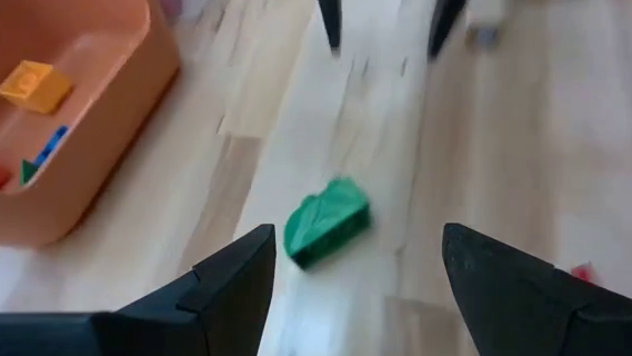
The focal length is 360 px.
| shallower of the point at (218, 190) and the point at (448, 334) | The point at (448, 334). |
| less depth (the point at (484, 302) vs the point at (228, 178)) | The point at (484, 302). |
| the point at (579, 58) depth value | 23 cm. |
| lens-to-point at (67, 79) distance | 28 cm. |
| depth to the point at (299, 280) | 20 cm. |
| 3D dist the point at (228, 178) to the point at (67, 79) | 17 cm. |
